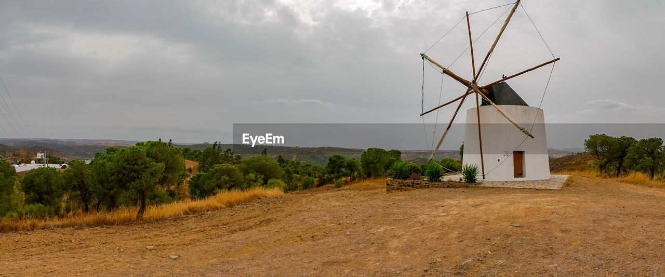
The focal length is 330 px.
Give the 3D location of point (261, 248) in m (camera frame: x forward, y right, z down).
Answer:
(6.16, -1.34, 2.06)

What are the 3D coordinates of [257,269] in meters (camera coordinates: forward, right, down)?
(4.89, -1.11, 1.95)

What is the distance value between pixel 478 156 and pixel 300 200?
8.32 meters

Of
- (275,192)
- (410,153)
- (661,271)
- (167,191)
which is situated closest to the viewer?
(661,271)

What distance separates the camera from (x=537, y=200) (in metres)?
8.33

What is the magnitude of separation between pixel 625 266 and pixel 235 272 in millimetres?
4972

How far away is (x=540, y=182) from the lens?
13.9 metres

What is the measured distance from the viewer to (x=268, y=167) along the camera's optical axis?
1903 centimetres

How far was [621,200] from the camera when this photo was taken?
8469 mm

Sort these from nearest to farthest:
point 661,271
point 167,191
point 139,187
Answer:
point 661,271, point 139,187, point 167,191

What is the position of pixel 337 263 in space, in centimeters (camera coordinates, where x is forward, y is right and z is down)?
(495, 8, 188)

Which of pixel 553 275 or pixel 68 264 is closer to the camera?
pixel 553 275

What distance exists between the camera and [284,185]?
18.2m

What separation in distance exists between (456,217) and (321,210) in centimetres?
407

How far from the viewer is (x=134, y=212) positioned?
916cm

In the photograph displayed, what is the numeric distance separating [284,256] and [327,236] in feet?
4.43

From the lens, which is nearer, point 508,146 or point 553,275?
point 553,275

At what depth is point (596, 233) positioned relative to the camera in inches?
196

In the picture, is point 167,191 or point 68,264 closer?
point 68,264

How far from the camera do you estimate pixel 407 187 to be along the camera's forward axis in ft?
43.3

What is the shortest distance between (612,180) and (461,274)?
1861cm

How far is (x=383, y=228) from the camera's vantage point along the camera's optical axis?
684cm

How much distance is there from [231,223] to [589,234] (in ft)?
24.6
